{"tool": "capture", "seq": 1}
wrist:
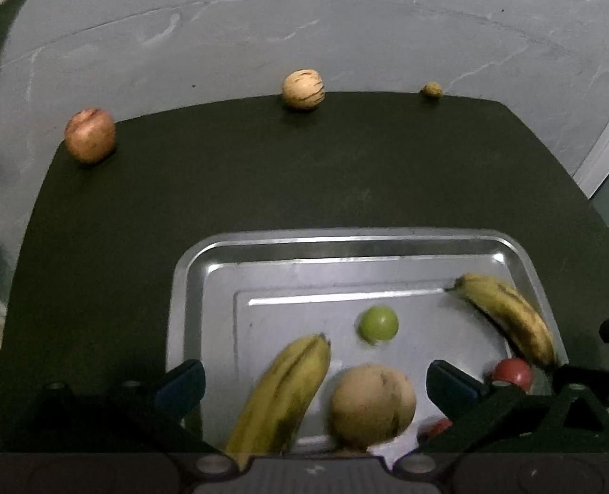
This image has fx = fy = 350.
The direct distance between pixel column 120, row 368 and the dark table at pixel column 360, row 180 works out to 0.273 metres.
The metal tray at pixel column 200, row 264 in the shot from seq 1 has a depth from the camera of 0.262 metres.
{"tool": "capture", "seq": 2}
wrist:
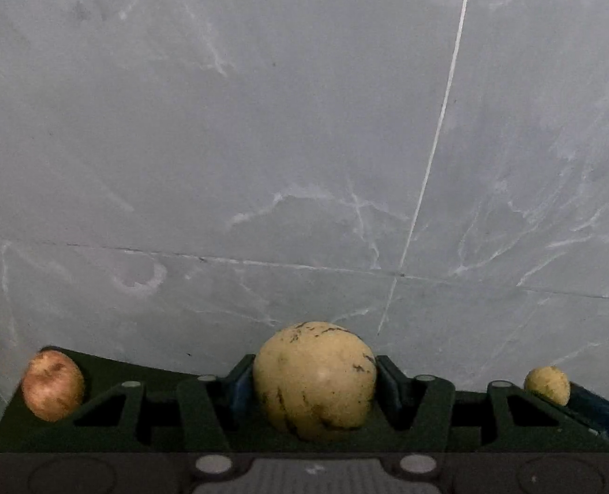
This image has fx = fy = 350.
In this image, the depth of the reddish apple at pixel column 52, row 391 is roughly 0.226 metres.
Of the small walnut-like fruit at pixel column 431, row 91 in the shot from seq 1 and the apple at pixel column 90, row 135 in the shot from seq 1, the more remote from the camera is the small walnut-like fruit.
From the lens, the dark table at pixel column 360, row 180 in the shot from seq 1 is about 0.344 metres away.
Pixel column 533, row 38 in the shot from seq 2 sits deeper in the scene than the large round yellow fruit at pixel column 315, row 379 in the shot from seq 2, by 0.045 metres.
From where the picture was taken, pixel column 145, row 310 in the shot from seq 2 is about 0.254 metres away.
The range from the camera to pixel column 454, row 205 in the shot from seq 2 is 0.205 metres.
